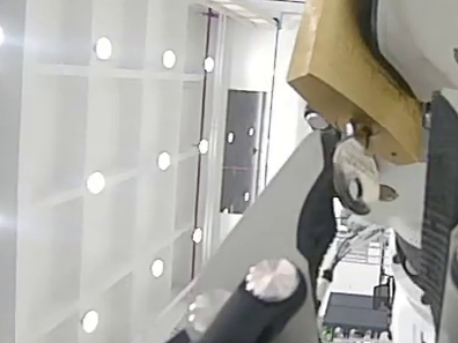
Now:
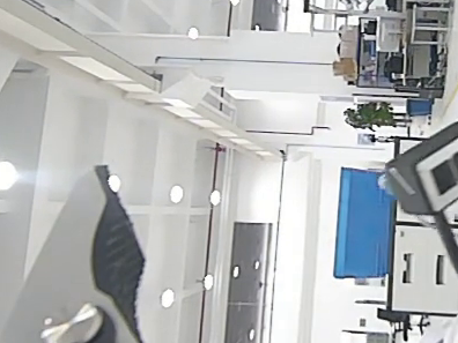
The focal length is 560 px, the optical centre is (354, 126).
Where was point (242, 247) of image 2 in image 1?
[236, 114]
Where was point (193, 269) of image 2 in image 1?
[188, 134]
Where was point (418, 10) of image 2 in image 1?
out of view
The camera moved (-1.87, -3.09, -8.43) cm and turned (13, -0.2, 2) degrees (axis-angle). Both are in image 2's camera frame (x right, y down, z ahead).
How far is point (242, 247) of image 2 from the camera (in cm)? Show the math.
In image 1: (236, 114)
Lens distortion: small
Corrected for the turn = (236, 114) rotated by (-13, 0.2, -2) degrees = (237, 247)
Parallax in x = 237 - 242 = -5 px, too small to triangulate
Depth ≈ 804.9 cm
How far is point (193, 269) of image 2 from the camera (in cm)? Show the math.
In image 1: (188, 134)
Lens distortion: small
Corrected for the turn = (188, 134) rotated by (-13, 0.2, -2) degrees = (188, 270)
Parallax in x = 188 - 193 = -5 px, too small to triangulate
Depth ≈ 756.3 cm
